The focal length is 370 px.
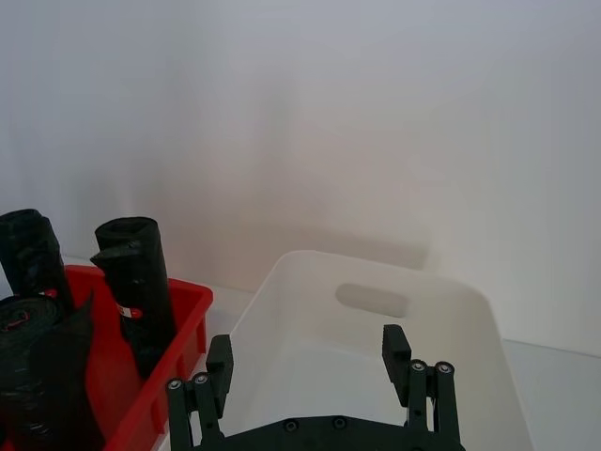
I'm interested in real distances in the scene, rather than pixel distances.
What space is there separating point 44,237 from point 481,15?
0.413 metres

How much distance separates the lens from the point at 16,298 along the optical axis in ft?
0.710

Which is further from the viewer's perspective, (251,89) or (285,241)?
(285,241)

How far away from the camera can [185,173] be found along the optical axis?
17.20 inches

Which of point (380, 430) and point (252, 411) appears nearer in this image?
point (380, 430)

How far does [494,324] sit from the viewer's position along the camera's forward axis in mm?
292

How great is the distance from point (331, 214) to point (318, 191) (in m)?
0.031

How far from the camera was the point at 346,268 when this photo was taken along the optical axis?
368 mm

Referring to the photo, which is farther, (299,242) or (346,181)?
(299,242)

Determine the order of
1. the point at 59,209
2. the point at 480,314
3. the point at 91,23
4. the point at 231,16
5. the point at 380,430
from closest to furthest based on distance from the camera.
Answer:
the point at 380,430 < the point at 480,314 < the point at 231,16 < the point at 91,23 < the point at 59,209

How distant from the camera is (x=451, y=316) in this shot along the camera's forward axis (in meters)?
0.348

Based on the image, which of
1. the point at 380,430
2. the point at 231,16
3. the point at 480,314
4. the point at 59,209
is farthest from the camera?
the point at 59,209

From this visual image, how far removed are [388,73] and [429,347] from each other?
10.59 inches

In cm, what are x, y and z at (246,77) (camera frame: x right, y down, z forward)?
(-5.3, -15.0, 37.3)

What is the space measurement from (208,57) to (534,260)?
40.3 centimetres

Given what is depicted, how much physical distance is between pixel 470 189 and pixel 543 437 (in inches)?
9.50

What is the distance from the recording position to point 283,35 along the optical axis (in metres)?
0.348

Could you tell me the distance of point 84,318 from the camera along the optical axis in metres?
0.222

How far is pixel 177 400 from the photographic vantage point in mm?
129

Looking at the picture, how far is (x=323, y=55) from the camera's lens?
349mm

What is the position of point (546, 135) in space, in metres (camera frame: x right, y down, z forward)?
(0.228, -0.083, 0.338)

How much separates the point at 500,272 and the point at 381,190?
164 millimetres

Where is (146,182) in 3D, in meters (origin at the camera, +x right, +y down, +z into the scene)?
(-0.187, -0.053, 0.454)
